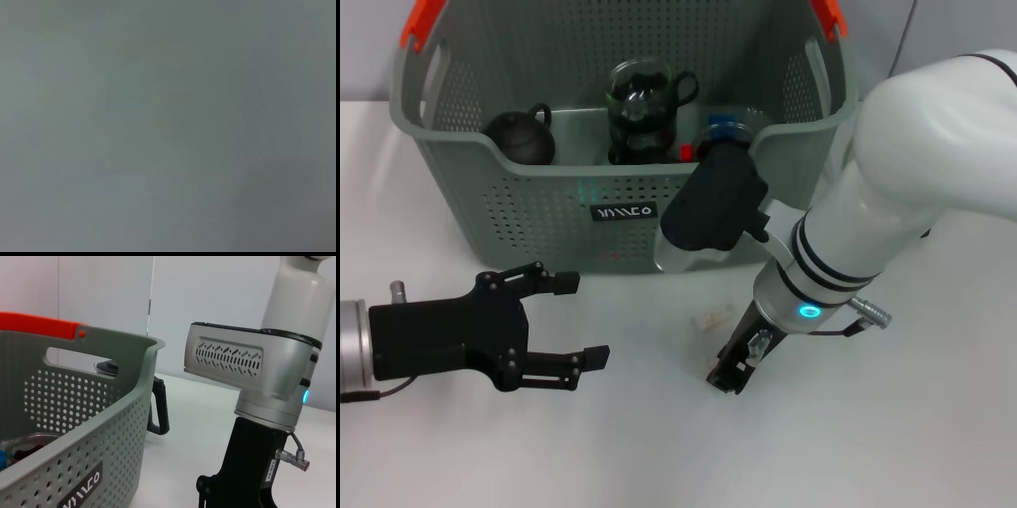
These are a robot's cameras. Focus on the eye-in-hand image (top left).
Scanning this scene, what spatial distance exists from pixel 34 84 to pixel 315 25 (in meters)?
0.096

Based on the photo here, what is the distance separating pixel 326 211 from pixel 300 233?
0.010 meters

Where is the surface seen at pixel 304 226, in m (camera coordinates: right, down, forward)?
(0.041, 0.030, 0.197)

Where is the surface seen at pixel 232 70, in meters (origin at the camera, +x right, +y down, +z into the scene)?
(0.021, -0.019, 0.207)

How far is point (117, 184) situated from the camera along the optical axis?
0.198 meters

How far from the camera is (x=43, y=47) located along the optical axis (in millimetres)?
208

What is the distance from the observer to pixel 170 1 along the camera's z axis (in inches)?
8.35

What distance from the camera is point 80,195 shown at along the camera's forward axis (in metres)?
0.197

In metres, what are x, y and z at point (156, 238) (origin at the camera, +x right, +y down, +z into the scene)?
(-0.004, 0.035, 0.195)

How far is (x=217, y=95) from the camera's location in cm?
20.5

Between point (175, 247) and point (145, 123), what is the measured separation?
4.0cm

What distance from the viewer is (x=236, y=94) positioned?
0.205 metres

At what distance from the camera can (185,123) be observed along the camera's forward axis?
0.203 meters

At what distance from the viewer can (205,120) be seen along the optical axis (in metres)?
0.203

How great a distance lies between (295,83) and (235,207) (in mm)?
45

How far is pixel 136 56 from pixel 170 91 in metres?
0.017

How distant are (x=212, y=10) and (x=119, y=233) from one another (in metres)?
0.081

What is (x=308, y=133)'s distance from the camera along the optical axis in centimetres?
20.3
